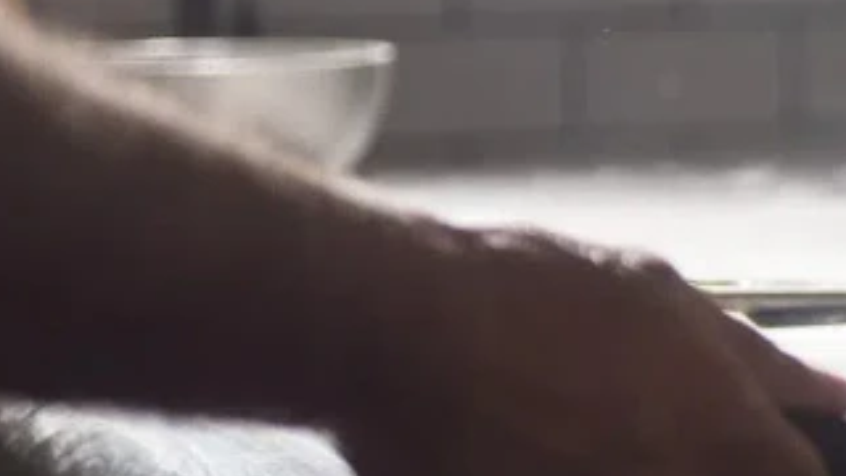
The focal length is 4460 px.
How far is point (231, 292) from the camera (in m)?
1.289
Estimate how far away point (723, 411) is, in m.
1.342
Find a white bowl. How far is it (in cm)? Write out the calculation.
Pixel: (273, 88)
Edge pixels: (104, 56), (384, 109)
Span in the image = sqrt((384 - 104)^2 + (109 - 56)^2) = 285 px
Real span: about 16.9 cm
Depth = focal length * real span / span in the image = 4460 * 16.9 / 285 = 264.5 cm
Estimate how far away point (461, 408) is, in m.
1.323
